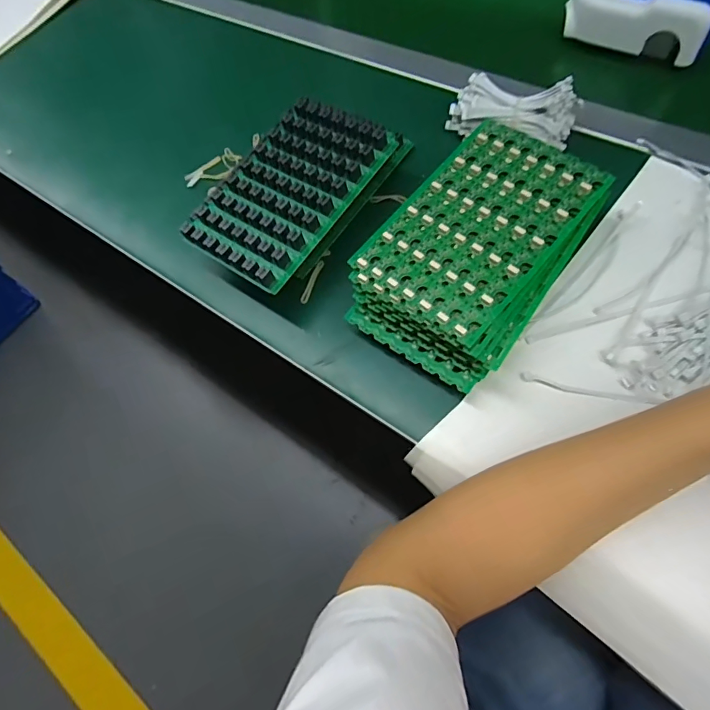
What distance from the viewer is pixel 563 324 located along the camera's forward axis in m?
0.373

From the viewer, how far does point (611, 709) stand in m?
0.400

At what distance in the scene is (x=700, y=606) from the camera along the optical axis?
29.0 centimetres

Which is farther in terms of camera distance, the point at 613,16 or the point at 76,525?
the point at 76,525

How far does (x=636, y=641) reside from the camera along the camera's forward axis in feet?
0.997

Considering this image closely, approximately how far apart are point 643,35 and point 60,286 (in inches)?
61.02

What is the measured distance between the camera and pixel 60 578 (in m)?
1.086

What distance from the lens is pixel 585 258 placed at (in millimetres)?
394

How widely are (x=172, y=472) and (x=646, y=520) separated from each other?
111.6cm

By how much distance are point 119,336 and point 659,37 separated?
1.330m

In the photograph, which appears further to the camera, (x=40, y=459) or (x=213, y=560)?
(x=40, y=459)

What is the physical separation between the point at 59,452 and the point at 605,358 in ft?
4.448

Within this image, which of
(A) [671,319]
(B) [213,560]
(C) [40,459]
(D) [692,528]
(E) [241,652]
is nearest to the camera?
(D) [692,528]

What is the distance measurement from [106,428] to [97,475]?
0.127 metres

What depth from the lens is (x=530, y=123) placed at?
42.6 centimetres

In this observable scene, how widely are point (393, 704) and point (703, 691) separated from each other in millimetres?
224

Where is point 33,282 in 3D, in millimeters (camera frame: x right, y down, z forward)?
(-1024, -231, 1441)

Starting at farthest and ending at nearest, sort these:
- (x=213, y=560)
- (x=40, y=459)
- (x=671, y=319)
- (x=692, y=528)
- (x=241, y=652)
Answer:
(x=40, y=459) → (x=213, y=560) → (x=241, y=652) → (x=671, y=319) → (x=692, y=528)

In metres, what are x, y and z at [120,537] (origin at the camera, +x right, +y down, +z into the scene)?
(-0.585, 0.455, 1.128)

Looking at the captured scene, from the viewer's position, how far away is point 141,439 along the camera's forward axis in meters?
1.219

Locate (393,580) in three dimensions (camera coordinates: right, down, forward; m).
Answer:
(0.025, 0.143, 0.286)

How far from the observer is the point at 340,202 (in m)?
0.409

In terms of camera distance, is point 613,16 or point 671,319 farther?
point 613,16
